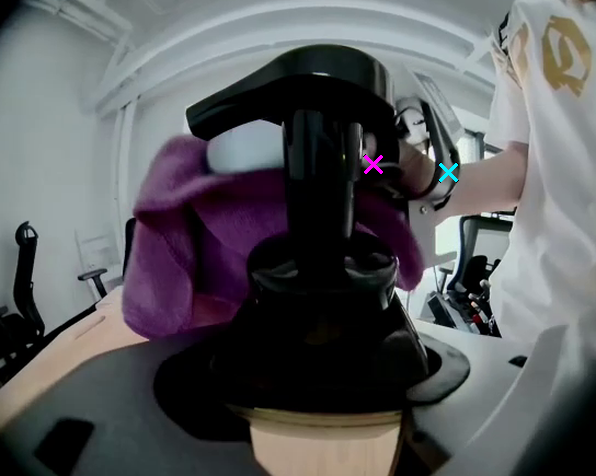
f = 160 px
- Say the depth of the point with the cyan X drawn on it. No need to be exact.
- 8 cm
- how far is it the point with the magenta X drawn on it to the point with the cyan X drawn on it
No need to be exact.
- 6 cm
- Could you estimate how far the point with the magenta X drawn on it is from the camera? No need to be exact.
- 8 cm
